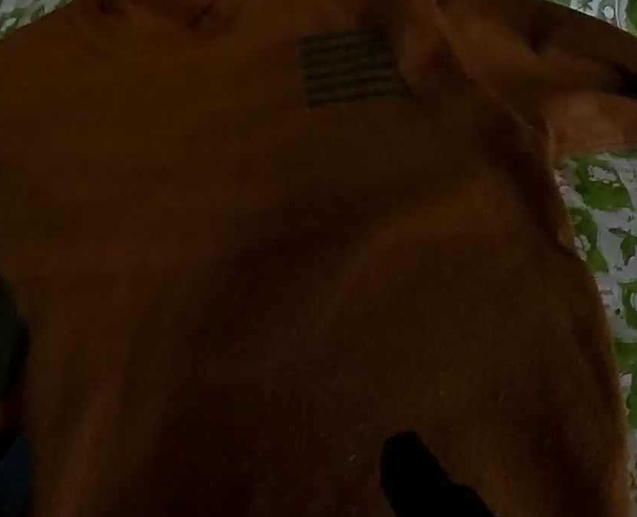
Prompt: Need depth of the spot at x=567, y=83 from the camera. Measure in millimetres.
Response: 318 millimetres

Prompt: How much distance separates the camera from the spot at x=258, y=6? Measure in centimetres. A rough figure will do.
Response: 36 centimetres

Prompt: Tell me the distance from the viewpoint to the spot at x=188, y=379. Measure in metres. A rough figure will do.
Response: 0.22 metres

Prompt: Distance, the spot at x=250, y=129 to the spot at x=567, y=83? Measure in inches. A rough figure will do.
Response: 10 inches

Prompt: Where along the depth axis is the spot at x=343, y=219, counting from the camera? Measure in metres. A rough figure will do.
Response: 0.27 metres

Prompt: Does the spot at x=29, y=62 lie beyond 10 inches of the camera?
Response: Yes

